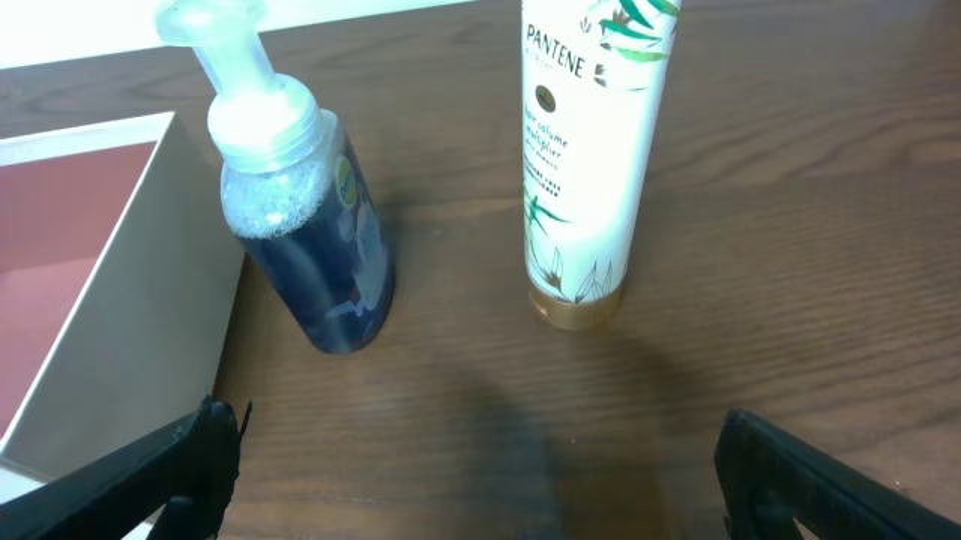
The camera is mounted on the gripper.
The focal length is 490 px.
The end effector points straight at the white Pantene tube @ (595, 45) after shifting 3.4 centimeters to the right and 7.1 centimeters up.
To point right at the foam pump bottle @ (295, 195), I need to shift 7.1 centimeters to the left and 1.8 centimeters up.
